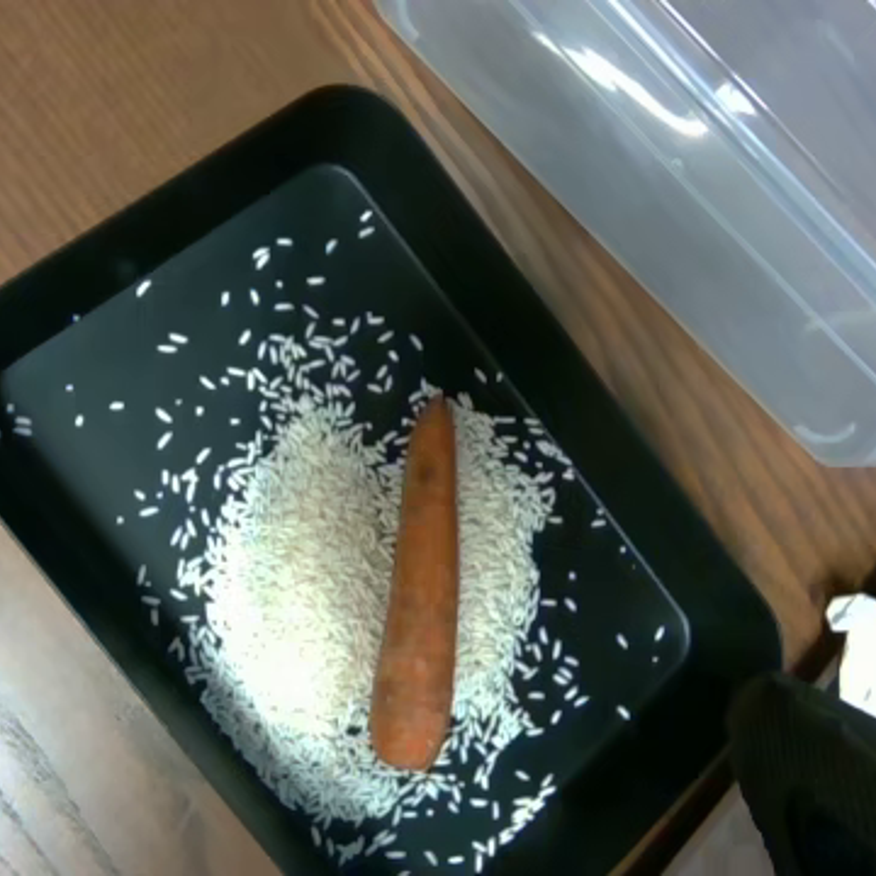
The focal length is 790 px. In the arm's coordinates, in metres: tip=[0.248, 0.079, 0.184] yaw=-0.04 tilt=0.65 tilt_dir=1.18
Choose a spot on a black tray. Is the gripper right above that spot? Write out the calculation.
Black tray: at (334, 161)
Spot straight below the gripper: (213, 610)
Error right in the image: about 0.039 m
Error up in the image: about 0.170 m
Image right, in the arm's axes = (cos(yaw), sin(yaw)) = (cos(-0.04), sin(-0.04)) = (0.999, -0.040)
Image up, in the arm's axes = (-sin(yaw), cos(yaw)) = (0.040, 0.999)
Move = error right * image right + error up * image up = 0.039 * (0.999, -0.040) + 0.170 * (0.040, 0.999) = (0.046, 0.168) m
Target = tip + move = (0.248, 0.079) + (0.046, 0.168) = (0.294, 0.247) m
Length of the move = sqrt(0.046^2 + 0.168^2) = 0.174 m
Lined up (within 0.02 m)? 0.174 >= 0.02, so no
